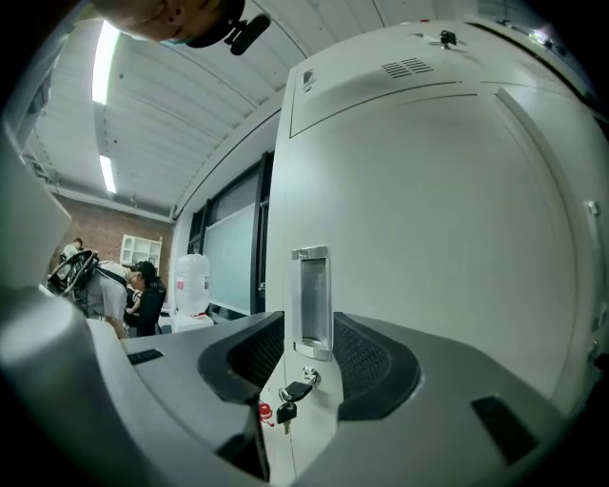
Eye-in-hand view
Input: Please compute the straight-line distance between the locker door at (428,239) and point (271,227).
Output: 16.0 centimetres.
Input: need distance point (427,318) to point (270,231)
Output: 17.5 centimetres.
Input: Is point (271,227) less than 30 centimetres away from where the picture was taken? Yes or no?
Output: Yes.
Input: Find the distance between the locker door at (428,239) and the camera.
Output: 8.2 centimetres.
Input: Next: point (270,231) or point (308,322), which is closer to the camera?
Output: Point (308,322).
Input: Which object lies further away from the lens, point (261,128) or point (351,235)?
Output: Point (261,128).
